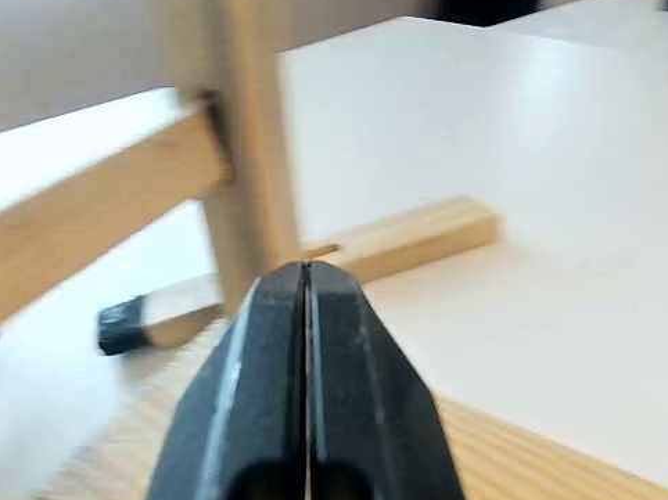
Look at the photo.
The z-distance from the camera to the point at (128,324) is 22.3 cm.
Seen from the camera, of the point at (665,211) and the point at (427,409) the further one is the point at (665,211).
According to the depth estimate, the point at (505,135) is 36.8 cm from the camera.
